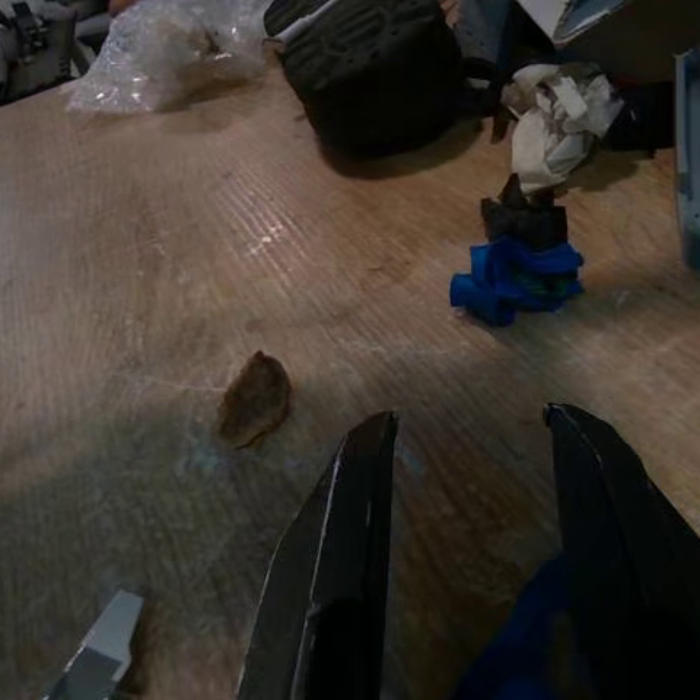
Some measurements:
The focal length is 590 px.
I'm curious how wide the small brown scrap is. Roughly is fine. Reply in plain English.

My estimate is 2 centimetres.

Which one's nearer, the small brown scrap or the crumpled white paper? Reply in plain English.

Looks like the small brown scrap.

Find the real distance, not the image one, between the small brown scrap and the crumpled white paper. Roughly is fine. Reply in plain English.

13 centimetres or so.

